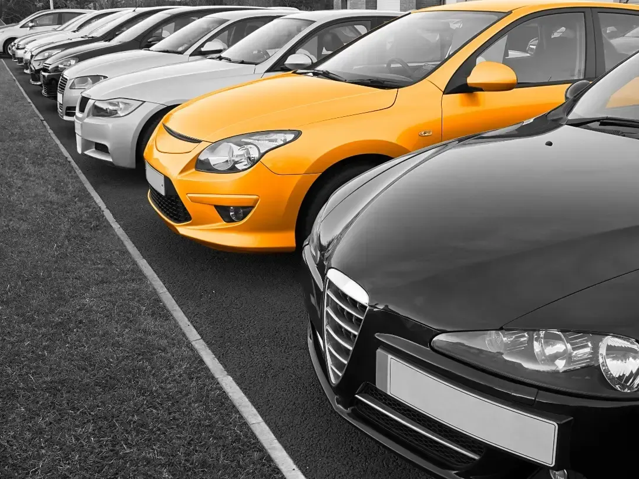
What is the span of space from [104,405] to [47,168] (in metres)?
4.61

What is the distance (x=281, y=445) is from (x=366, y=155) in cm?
194

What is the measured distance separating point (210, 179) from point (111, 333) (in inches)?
40.6

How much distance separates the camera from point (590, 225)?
1.97 m

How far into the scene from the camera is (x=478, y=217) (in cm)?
214

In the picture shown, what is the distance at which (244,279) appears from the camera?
4.04 meters

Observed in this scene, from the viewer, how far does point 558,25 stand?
4402 millimetres

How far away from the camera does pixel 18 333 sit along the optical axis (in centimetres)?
329

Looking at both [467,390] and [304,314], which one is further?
[304,314]

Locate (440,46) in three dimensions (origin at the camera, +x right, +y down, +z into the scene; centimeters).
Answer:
(80, -127, 438)

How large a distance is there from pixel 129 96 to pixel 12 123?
4244 mm

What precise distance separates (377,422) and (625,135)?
1555 millimetres

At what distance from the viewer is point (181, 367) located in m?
3.01

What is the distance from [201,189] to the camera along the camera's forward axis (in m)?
3.83

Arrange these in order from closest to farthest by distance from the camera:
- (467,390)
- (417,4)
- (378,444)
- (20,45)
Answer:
1. (467,390)
2. (378,444)
3. (20,45)
4. (417,4)

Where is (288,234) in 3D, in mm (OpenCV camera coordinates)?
(-175, -28, 3799)

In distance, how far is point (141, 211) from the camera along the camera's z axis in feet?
18.1

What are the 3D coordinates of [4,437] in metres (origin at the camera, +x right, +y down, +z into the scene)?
(-1.17, 0.74, 2.50)

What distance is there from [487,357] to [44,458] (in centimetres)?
164

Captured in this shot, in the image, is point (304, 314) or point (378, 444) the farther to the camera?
point (304, 314)

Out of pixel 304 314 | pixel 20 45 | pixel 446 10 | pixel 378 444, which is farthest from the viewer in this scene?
pixel 20 45

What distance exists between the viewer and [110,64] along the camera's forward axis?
26.1 feet

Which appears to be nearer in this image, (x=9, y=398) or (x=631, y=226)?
(x=631, y=226)
